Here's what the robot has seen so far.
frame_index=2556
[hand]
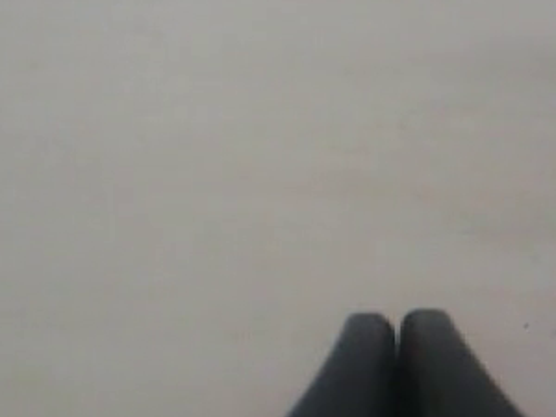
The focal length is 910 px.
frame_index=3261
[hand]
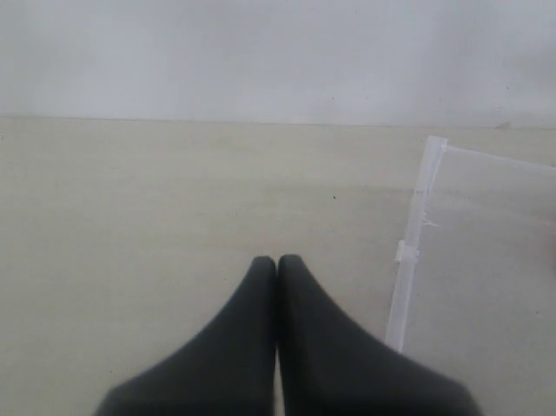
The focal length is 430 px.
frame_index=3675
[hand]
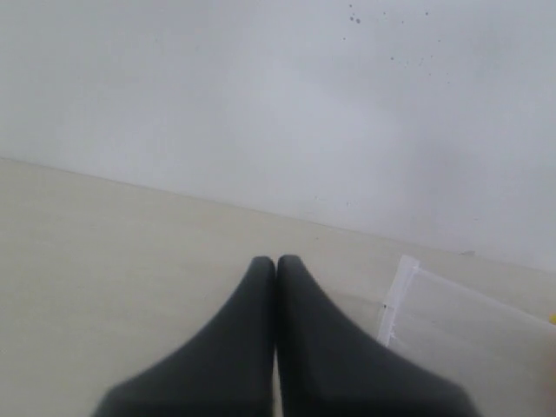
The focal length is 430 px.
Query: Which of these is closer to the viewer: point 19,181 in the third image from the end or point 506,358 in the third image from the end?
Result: Point 506,358 in the third image from the end, I think.
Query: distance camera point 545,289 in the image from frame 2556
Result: That's 339 mm.
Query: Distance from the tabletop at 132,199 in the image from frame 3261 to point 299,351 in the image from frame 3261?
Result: My estimate is 426 mm.
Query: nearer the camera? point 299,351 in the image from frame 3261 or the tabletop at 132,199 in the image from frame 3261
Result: Point 299,351 in the image from frame 3261 sits closer.
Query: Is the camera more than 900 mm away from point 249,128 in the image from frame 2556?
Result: no
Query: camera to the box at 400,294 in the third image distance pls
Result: I'd say 462 mm.
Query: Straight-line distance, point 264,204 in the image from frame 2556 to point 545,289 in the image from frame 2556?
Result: Somewhere around 127 mm.
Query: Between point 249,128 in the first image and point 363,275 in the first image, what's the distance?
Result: approx 118 mm
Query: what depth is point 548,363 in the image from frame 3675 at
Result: It's 403 mm away.
